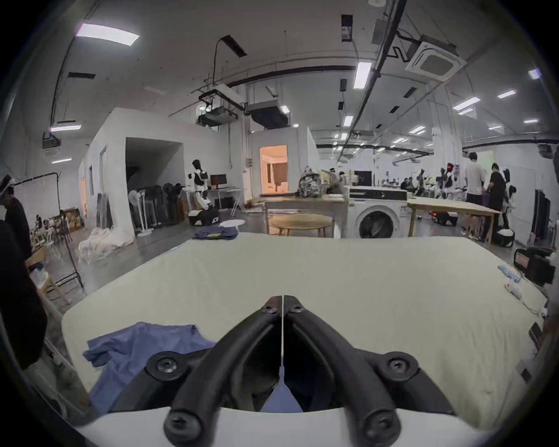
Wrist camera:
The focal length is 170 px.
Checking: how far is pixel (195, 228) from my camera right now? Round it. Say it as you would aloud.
three hundred forty-seven centimetres

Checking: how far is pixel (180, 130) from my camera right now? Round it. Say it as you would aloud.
three hundred eighty-nine centimetres

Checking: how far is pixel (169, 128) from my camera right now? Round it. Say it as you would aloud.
three hundred forty-eight centimetres

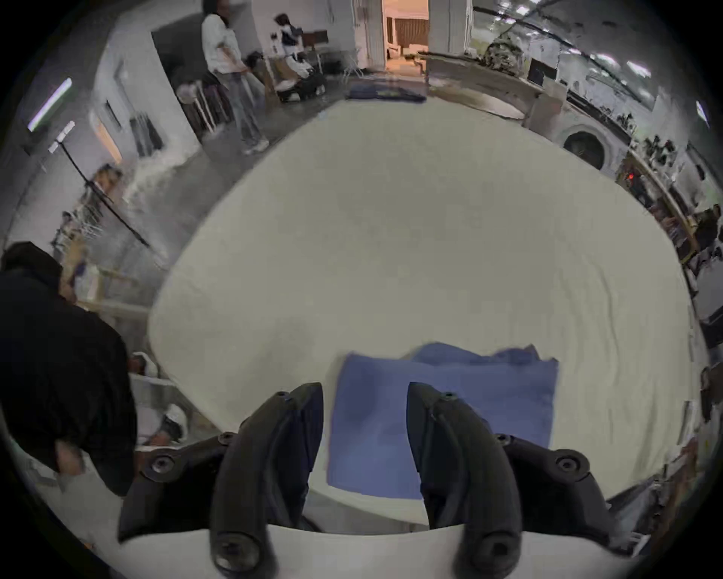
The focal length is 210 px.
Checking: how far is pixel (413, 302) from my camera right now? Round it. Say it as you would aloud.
twenty-five centimetres

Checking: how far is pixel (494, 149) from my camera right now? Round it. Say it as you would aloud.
forty-two centimetres

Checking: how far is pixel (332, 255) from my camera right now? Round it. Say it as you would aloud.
twenty-eight centimetres

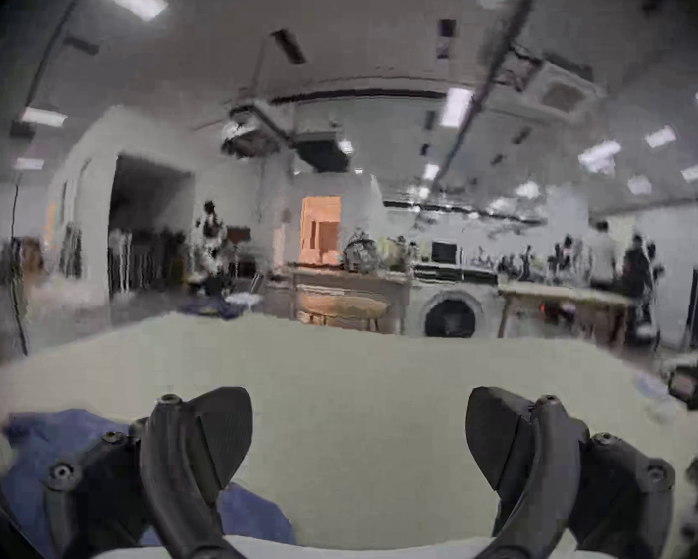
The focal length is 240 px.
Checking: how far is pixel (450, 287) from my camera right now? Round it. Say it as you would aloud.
one hundred thirty-eight centimetres

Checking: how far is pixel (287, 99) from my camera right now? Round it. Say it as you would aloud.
three hundred fifty centimetres

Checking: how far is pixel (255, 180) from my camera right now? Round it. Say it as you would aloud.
five hundred ninety-one centimetres

